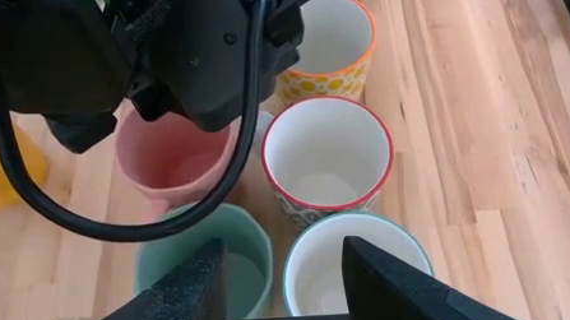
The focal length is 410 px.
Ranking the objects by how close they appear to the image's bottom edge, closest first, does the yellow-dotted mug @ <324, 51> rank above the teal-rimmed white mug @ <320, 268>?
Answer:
no
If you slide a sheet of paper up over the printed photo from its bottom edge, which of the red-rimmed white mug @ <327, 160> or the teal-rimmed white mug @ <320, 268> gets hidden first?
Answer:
the teal-rimmed white mug
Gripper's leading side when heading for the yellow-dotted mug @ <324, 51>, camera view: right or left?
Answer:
right
